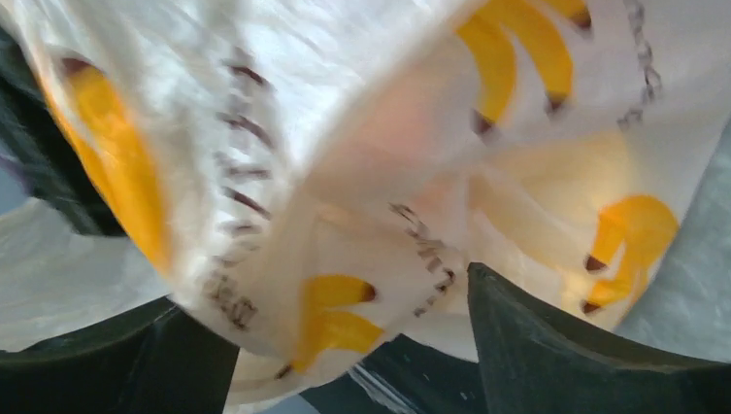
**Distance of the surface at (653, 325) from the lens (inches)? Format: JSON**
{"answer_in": 7.7}

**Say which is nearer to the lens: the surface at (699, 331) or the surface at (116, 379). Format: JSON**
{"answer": "surface at (116, 379)"}

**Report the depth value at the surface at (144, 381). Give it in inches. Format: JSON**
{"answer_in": 3.1}

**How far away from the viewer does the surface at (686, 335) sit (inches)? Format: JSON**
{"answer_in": 7.4}

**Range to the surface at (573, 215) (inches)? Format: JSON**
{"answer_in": 7.4}

